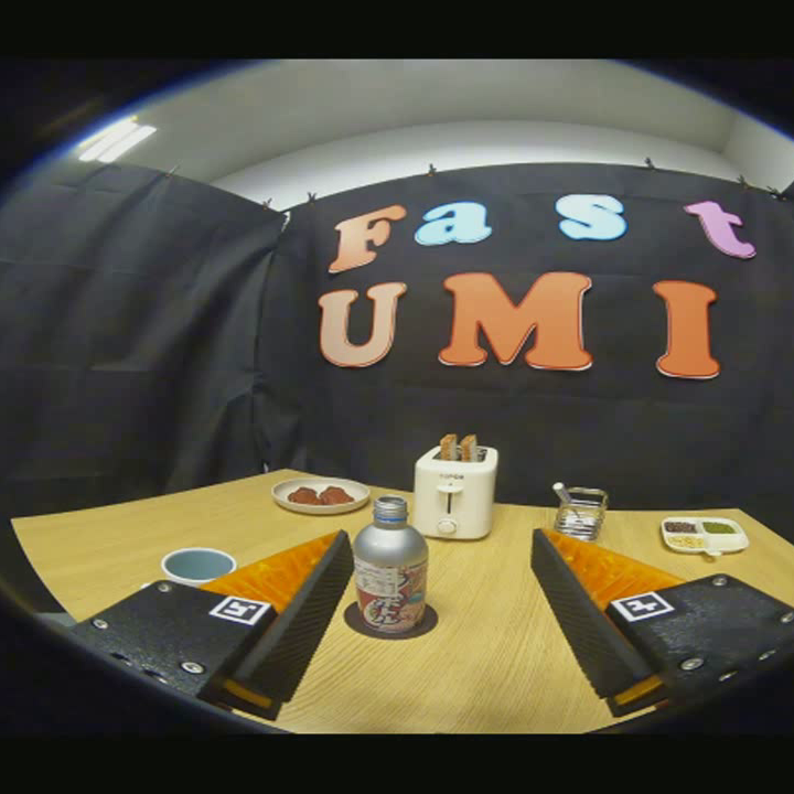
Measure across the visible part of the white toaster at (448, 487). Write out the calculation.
Real size ≈ 13.0 cm
Endpoints: (414, 484), (494, 491)
Size in the image = √((494 - 414)² + (491 - 484)²) = 80 px
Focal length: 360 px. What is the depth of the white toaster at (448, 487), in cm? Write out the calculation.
Distance = focal length × real size / size in the image = 360 × 13.0 / 80 = 58.5 cm
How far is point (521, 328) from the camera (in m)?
0.837
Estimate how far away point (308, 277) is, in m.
1.089
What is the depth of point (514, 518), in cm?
66.5
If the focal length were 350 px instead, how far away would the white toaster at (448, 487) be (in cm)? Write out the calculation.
Distance = focal length × real size / size in the image = 350 × 13.0 / 80 = 56.9 cm
